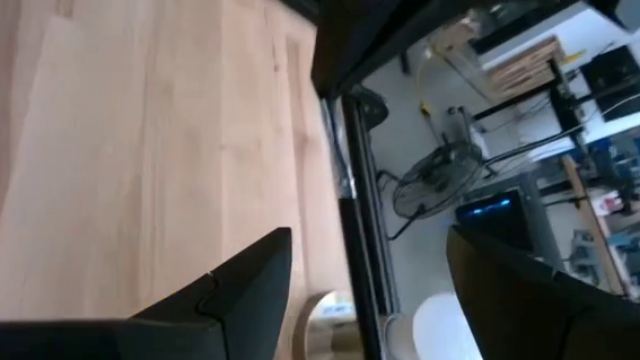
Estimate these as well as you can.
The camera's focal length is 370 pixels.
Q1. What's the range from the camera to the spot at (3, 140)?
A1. 220 mm.

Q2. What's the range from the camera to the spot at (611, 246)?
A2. 2319 mm.

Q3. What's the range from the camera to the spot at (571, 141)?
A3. 2782 mm.

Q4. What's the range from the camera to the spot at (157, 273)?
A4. 255 mm.

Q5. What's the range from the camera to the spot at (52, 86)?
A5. 248 mm.

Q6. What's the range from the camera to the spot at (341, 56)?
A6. 125 mm.

